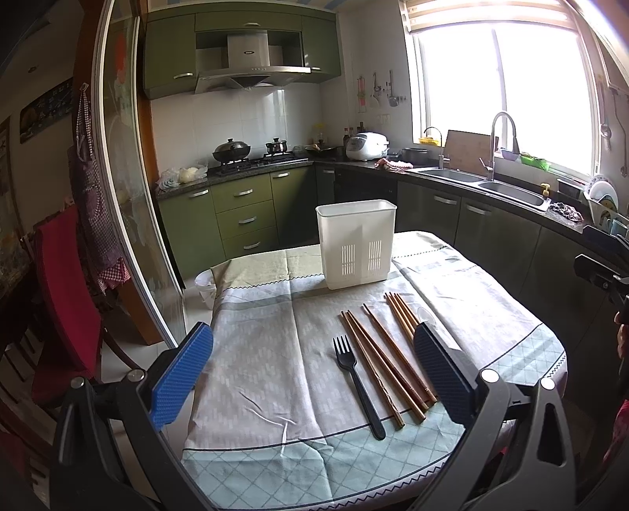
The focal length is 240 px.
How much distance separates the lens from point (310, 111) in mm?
2229

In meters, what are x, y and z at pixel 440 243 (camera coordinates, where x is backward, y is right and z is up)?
(-0.617, 0.362, 0.042)

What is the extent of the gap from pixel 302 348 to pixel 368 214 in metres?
0.25

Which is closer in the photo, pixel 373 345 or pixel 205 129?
pixel 373 345

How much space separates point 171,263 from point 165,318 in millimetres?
881

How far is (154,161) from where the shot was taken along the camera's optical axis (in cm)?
162.2

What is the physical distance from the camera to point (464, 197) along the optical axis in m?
0.90

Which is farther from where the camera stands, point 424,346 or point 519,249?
point 519,249

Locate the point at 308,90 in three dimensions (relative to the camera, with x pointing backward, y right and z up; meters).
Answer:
(-2.118, -0.044, 1.759)

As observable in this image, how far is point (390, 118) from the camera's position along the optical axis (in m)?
1.68

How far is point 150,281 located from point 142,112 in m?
1.47

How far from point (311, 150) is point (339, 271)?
184.4 cm

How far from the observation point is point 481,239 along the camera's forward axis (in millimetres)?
882

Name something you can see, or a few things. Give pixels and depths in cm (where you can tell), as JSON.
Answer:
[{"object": "black plastic fork", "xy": [357, 383], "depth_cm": 28.7}, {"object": "sliding glass door", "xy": [130, 197]}, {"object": "sink counter", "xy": [491, 185], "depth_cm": 102.4}, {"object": "white utensil holder", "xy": [357, 244], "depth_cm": 43.8}, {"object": "red chair", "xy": [59, 299]}, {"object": "table cloth", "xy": [256, 354], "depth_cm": 34.9}]

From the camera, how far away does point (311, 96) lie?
216.1cm

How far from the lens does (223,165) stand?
1.88 metres

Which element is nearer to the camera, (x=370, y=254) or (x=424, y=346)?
(x=424, y=346)

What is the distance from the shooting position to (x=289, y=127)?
2.20 m
